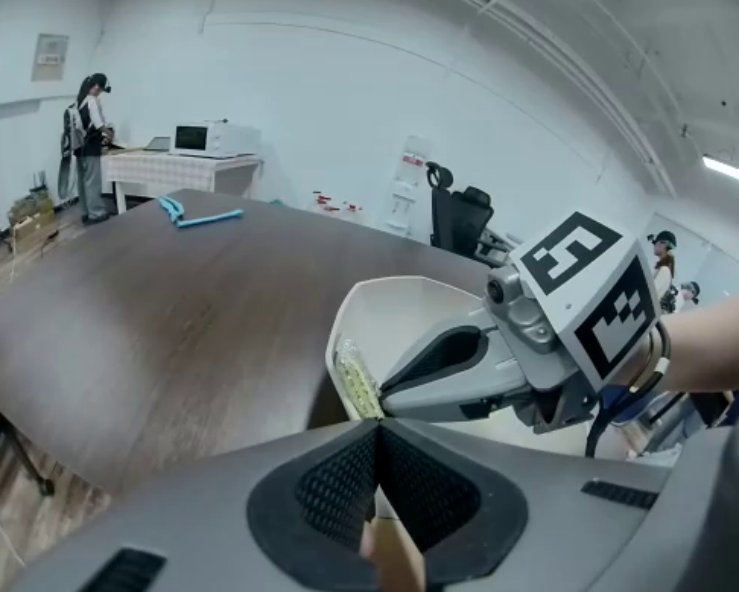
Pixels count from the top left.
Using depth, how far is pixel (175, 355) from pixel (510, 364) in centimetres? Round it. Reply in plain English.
The distance is about 33 cm.
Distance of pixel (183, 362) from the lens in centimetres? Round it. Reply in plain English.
Estimated at 21 cm.
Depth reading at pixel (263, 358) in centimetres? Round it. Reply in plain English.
It's 26 cm away.
